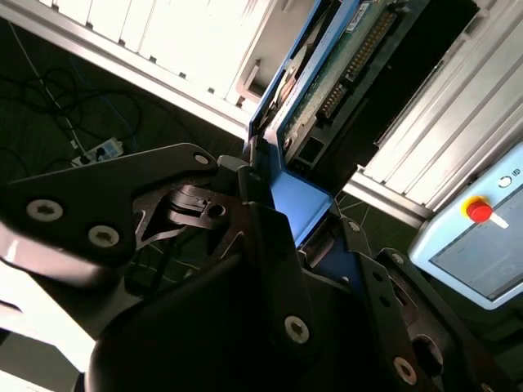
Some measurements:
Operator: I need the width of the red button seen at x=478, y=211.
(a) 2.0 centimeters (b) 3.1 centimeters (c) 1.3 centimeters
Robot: (b)
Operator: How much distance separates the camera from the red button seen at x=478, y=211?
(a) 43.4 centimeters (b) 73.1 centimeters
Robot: (a)
